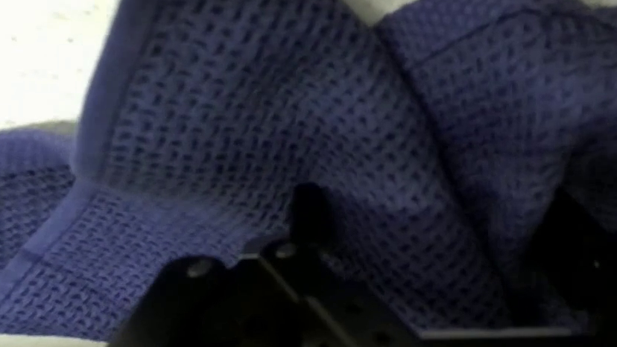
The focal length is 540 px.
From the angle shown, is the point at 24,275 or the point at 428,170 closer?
the point at 428,170

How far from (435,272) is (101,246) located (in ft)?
0.37

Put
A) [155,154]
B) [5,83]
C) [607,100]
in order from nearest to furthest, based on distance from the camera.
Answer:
[607,100] → [155,154] → [5,83]

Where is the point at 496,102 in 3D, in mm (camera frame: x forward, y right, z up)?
(130, 46, 17)

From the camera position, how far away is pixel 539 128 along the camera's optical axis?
12.5 centimetres

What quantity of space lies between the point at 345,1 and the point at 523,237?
0.07m

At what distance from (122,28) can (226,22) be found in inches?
0.94

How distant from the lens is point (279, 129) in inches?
5.66

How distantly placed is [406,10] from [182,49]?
0.185ft

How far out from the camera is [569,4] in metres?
0.13

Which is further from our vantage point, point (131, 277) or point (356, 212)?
point (131, 277)

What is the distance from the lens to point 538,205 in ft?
0.43

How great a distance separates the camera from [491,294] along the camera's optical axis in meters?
0.14

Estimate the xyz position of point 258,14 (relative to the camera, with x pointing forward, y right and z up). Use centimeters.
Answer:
(12.4, -1.2, 3.7)

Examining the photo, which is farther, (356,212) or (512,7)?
(356,212)

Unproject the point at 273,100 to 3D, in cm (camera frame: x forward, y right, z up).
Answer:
(13.8, -0.9, 1.9)

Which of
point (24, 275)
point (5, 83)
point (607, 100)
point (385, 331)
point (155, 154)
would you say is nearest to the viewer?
point (385, 331)

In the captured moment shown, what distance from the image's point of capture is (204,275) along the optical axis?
11.2 cm

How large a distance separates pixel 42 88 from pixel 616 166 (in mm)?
164

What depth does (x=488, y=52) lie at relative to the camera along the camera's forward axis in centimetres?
12.7

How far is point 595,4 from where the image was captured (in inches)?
5.25

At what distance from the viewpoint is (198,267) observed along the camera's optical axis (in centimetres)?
11.4

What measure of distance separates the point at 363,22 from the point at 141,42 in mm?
53
